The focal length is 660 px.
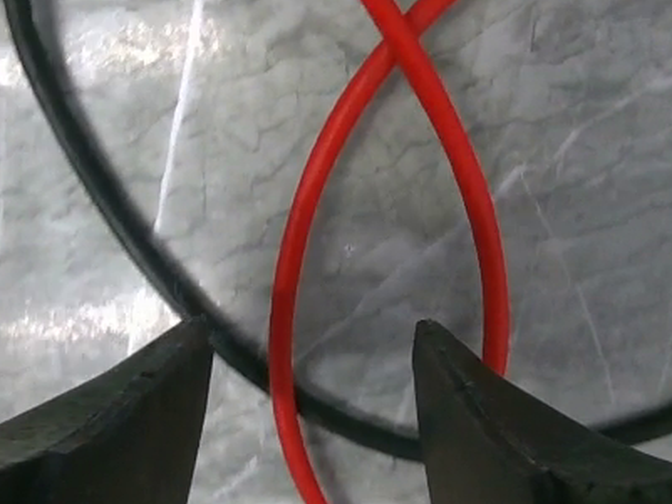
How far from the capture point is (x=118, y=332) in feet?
0.576

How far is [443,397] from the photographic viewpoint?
10.7 cm

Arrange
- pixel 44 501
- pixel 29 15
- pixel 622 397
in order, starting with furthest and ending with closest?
1. pixel 622 397
2. pixel 29 15
3. pixel 44 501

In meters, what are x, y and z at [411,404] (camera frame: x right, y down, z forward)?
(0.020, 0.041, 0.177)

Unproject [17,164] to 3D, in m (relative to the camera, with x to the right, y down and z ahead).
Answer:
(-0.080, -0.022, 0.165)

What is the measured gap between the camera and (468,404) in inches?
3.72

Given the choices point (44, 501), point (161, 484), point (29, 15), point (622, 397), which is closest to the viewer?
point (44, 501)

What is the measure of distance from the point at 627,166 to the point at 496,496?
11.2 cm

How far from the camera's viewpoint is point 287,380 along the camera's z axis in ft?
0.550

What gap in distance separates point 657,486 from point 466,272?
0.418 ft

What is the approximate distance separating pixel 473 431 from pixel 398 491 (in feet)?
0.355

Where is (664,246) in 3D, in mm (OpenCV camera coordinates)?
(82, -1, 163)

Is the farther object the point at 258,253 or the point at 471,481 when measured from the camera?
the point at 258,253

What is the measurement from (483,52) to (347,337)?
78 mm

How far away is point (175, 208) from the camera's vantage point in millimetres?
166

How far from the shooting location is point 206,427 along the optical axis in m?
0.182

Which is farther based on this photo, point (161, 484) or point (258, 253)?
point (258, 253)

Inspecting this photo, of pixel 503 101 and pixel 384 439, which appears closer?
pixel 503 101

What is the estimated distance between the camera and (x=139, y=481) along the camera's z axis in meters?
0.095

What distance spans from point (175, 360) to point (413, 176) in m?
0.076

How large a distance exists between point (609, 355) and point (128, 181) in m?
0.131

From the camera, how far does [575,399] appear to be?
0.175m

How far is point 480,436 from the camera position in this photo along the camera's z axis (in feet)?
0.273
